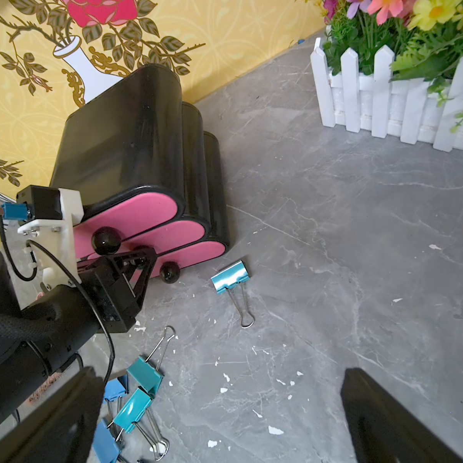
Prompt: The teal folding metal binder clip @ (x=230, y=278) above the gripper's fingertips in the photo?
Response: yes

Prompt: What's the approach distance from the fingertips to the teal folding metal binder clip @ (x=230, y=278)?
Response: 0.234 m

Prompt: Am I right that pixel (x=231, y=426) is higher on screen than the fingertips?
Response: no

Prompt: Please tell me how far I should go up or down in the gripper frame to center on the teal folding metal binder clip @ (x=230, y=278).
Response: 0.127 m down

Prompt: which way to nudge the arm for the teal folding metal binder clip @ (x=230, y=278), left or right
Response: right

